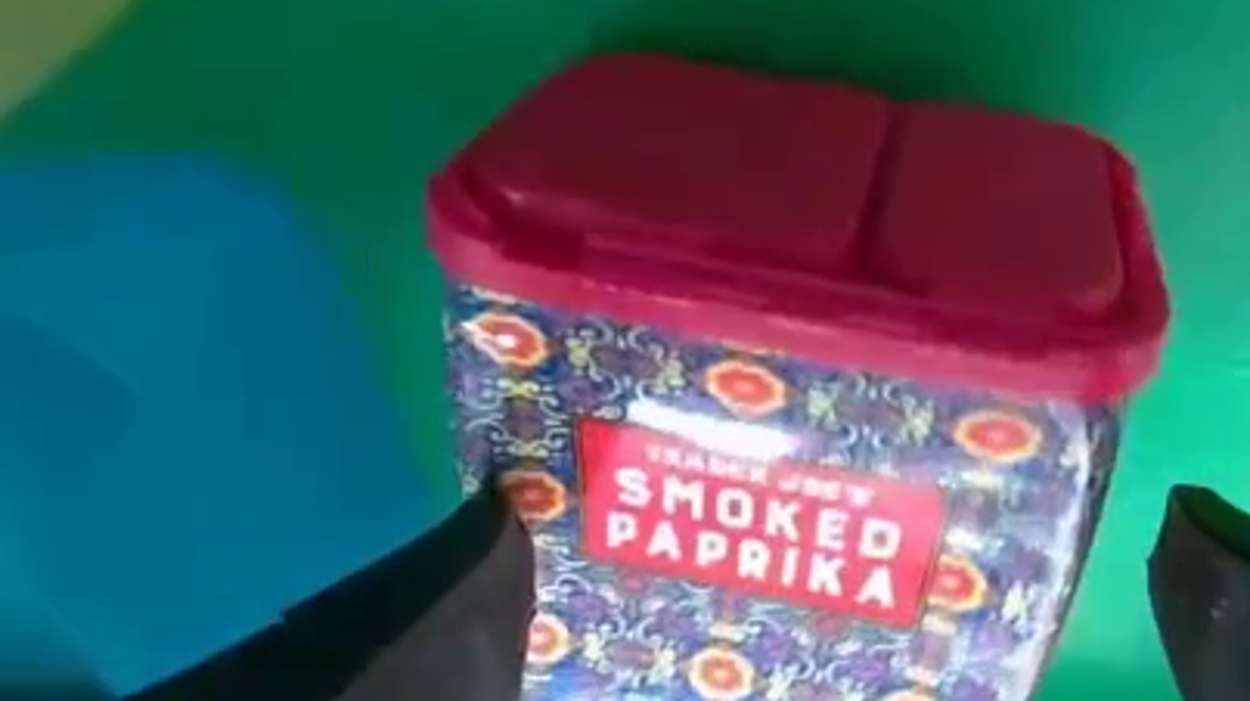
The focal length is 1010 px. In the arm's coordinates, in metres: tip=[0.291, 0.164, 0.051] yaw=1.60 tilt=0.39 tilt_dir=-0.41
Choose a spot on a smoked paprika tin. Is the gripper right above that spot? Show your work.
Smoked paprika tin: at (786, 454)
Where the gripper would land: (840, 546)
Error right in the image ~ -0.006 m
Error up in the image ~ 0.017 m
Image right, in the arm's axes = (cos(yaw), sin(yaw)) = (cos(1.60), sin(1.60)) = (-0.029, 1.000)
Image up, in the arm's axes = (-sin(yaw), cos(yaw)) = (-1.000, -0.029)
Move = error right * image right + error up * image up = -0.006 * (-0.029, 1.000) + 0.017 * (-1.000, -0.029) = (-0.017, -0.006) m
Target = tip + move = (0.291, 0.164) + (-0.017, -0.006) = (0.274, 0.158) m
Length of the move = sqrt((-0.017)**2 + (-0.006)**2) = 0.018 m
Lined up (within 0.02 m)? 0.018 < 0.02, so yes
